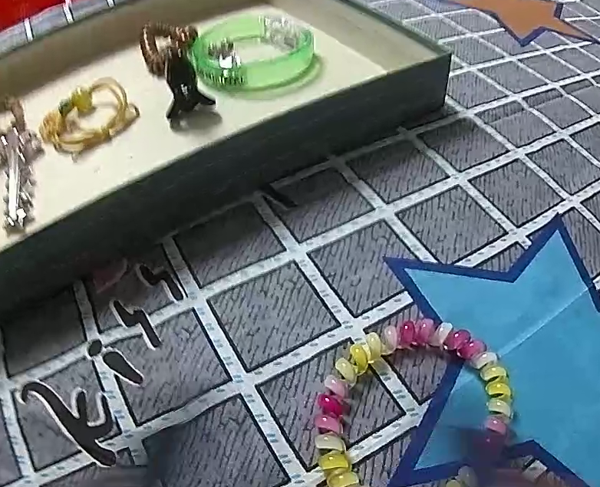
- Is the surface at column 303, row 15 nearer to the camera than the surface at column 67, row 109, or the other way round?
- the surface at column 67, row 109
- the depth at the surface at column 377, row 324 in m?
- 0.166m
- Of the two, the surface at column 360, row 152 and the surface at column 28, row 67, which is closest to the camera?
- the surface at column 360, row 152
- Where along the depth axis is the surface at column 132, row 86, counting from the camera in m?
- 0.272m
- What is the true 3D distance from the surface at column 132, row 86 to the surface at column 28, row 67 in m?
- 0.093m
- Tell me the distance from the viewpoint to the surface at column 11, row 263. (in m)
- 0.154m
